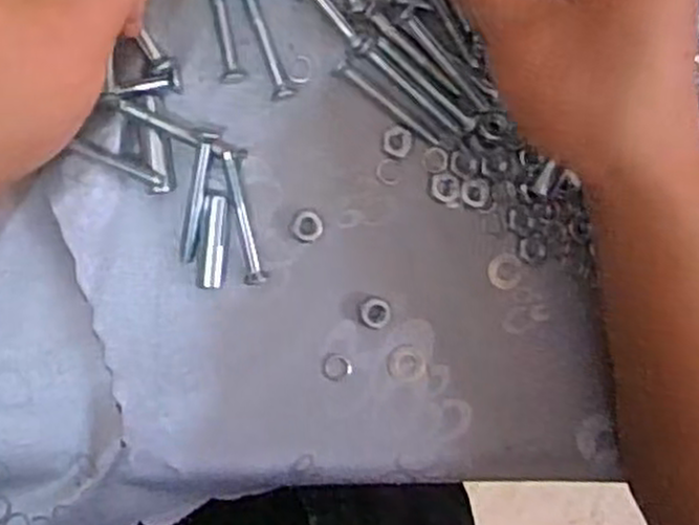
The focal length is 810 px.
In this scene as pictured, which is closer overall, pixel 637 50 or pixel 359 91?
pixel 637 50

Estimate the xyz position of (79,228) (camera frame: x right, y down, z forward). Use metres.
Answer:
(-0.109, -0.014, 0.326)

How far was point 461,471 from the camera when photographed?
37.3cm

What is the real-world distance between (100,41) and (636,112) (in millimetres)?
172

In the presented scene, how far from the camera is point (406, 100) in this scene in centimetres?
35.1

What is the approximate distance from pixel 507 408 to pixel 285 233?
131mm

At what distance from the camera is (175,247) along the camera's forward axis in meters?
0.340

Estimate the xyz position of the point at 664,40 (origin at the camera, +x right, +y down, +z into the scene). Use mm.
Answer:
(100, -71, 259)

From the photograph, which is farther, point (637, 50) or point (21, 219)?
point (21, 219)

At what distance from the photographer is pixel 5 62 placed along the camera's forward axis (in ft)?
0.736

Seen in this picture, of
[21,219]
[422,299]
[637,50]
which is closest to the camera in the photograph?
[637,50]

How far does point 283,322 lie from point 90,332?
80mm

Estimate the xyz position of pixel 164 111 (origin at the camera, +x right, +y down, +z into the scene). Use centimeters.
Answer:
(-7.6, -6.2, 33.2)

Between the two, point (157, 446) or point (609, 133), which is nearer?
point (609, 133)

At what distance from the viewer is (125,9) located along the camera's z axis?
0.243 meters

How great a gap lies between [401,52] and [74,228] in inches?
6.10

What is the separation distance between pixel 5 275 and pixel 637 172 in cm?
24.5

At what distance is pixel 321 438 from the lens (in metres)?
0.359

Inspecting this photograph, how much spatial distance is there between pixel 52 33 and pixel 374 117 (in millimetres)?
155

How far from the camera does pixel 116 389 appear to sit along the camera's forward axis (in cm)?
33.5

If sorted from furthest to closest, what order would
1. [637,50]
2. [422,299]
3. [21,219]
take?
[422,299], [21,219], [637,50]

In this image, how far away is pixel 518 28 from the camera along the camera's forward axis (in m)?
0.262

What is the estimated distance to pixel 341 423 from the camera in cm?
36.1
